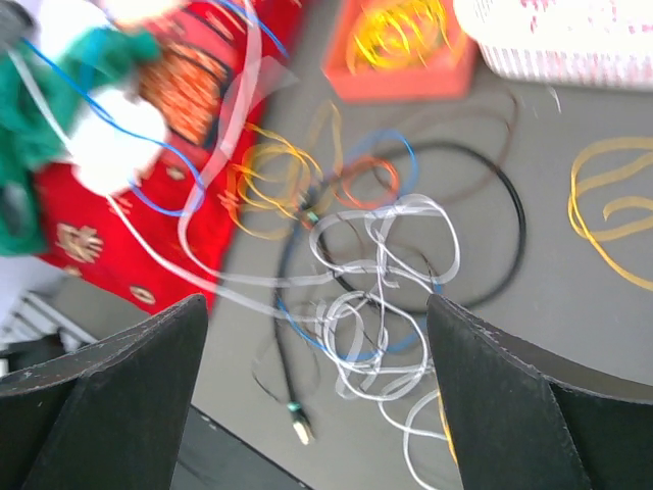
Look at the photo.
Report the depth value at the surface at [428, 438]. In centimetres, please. 38.9
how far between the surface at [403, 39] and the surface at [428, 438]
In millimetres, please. 500
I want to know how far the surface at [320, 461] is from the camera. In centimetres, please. 42.4
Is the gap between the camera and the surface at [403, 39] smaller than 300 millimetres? no
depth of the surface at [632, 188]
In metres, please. 0.390
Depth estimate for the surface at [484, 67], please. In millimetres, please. 502
